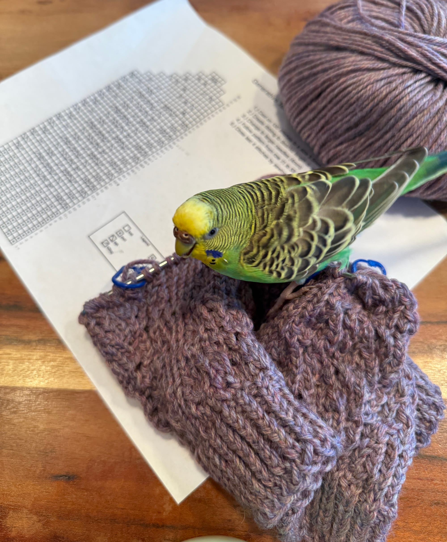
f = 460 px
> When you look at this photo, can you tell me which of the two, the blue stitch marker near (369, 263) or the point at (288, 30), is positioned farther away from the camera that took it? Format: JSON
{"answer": "point at (288, 30)"}
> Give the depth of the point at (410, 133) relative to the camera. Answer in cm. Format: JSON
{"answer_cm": 24.7}
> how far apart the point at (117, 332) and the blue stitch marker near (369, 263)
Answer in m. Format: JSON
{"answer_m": 0.138}
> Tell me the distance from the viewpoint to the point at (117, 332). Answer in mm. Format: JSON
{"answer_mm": 235}
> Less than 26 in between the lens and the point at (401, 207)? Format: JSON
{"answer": true}
